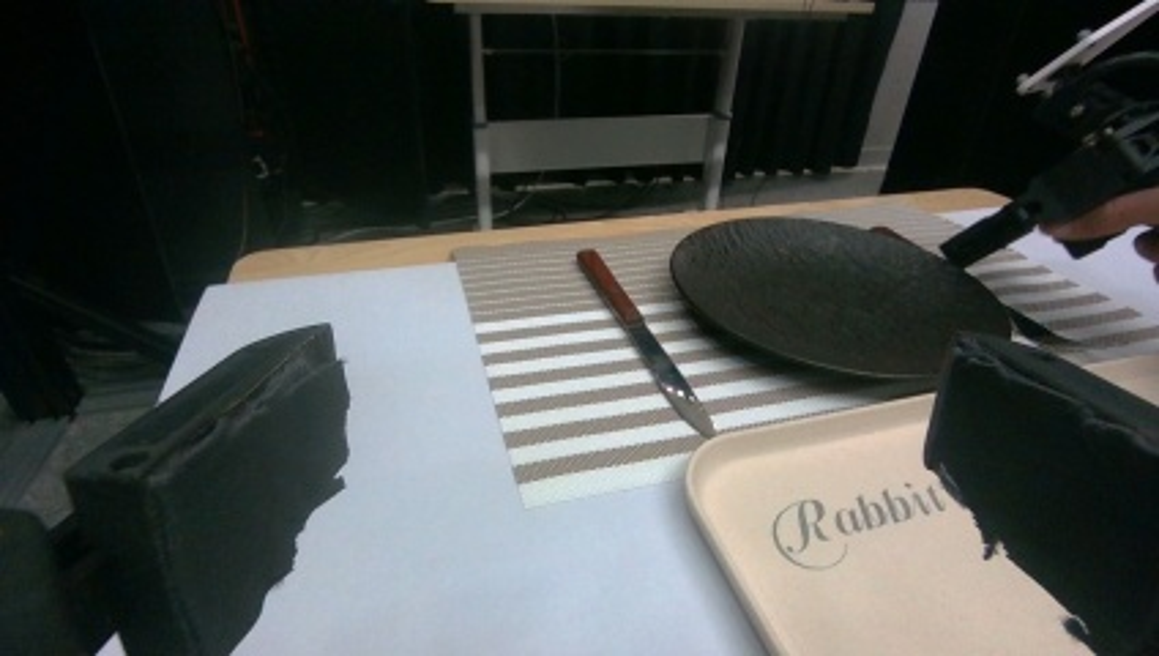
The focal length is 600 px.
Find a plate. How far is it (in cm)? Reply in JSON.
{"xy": [824, 293], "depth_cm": 40.2}
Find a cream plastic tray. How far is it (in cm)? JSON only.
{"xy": [837, 531], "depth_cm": 24.4}
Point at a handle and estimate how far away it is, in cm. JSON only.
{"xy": [594, 266], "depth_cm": 42.2}
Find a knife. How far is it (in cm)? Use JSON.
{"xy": [673, 386], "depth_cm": 32.1}
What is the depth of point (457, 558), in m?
0.23
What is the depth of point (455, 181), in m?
2.21
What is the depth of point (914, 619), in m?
0.21
